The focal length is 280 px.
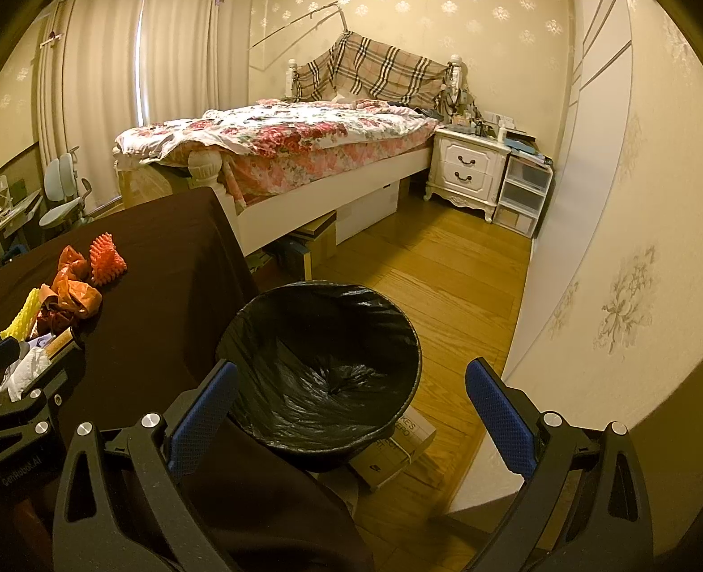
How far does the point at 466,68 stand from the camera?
1.507 metres

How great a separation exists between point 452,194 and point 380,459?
70.22 inches

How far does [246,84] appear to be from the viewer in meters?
2.511

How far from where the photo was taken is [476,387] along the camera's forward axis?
0.310 ft

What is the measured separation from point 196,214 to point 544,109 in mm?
2259

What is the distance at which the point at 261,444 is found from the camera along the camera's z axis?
0.239m

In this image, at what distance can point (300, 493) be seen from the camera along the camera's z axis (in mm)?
197

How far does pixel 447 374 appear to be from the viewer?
2.714 ft

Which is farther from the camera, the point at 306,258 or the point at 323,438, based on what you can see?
the point at 306,258

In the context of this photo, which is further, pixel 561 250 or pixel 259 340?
pixel 561 250

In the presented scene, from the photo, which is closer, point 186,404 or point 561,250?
point 186,404

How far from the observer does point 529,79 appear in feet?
4.178

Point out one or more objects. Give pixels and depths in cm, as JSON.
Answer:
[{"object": "cardboard box", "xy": [396, 448], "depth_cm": 46.6}, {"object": "bin", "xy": [318, 367], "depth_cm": 44.4}]

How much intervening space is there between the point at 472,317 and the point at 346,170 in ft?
2.634

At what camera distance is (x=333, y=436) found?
10.76 inches

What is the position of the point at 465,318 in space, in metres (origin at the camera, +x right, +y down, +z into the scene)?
(0.454, 0.127, 1.027)

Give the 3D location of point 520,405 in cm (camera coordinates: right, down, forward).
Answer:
(5.3, 3.8, 6.9)

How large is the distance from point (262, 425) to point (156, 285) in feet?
0.629
